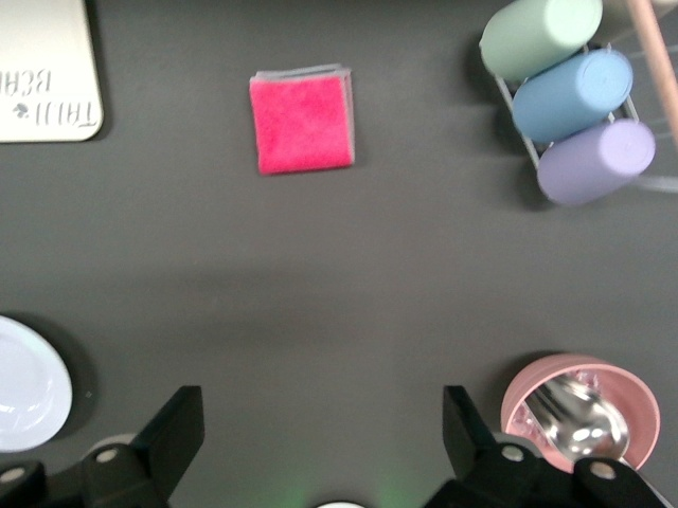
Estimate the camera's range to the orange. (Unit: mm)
no orange visible

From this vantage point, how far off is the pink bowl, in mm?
551 mm

